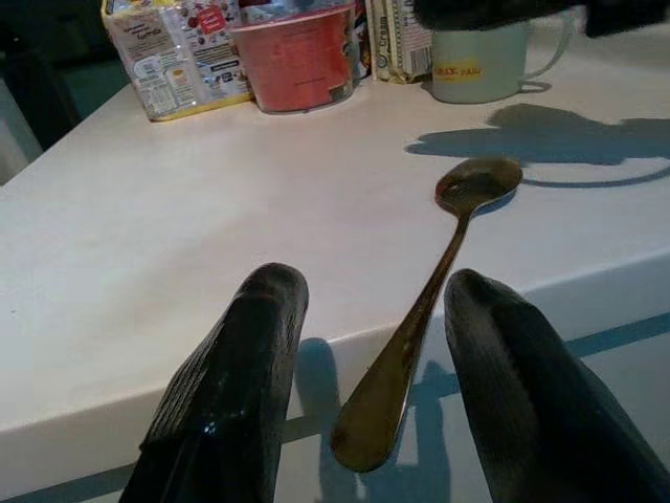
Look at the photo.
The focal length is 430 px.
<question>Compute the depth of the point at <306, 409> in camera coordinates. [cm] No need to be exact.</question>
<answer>17 centimetres.</answer>
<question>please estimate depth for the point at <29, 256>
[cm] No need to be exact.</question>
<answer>26 centimetres.</answer>
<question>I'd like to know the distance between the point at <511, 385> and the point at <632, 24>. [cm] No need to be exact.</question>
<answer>19 centimetres.</answer>
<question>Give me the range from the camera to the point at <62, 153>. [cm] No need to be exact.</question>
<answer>46 centimetres.</answer>
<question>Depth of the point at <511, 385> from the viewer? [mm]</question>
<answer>68 millimetres.</answer>
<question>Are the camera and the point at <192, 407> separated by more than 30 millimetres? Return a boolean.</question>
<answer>True</answer>
